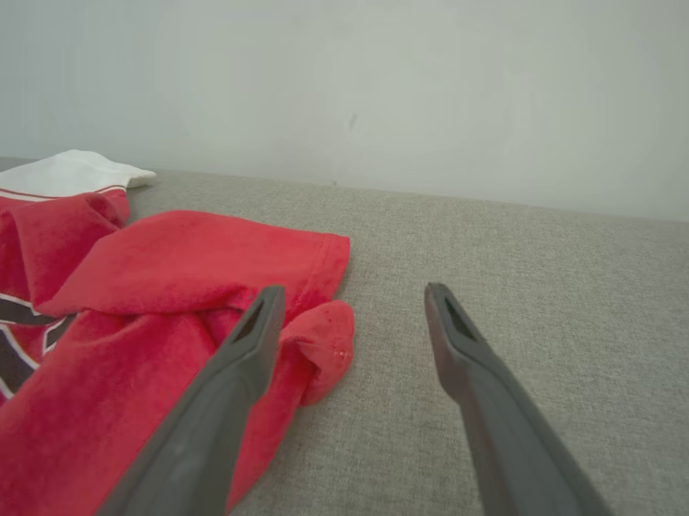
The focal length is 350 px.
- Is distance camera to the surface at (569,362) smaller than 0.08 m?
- nope
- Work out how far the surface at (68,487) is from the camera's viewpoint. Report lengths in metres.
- 0.118 m
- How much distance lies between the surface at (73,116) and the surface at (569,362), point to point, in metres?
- 0.674 m
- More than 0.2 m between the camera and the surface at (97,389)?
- nope
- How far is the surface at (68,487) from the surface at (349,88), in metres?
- 0.414 m
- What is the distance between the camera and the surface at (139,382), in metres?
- 0.143 m
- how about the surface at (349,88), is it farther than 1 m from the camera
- nope
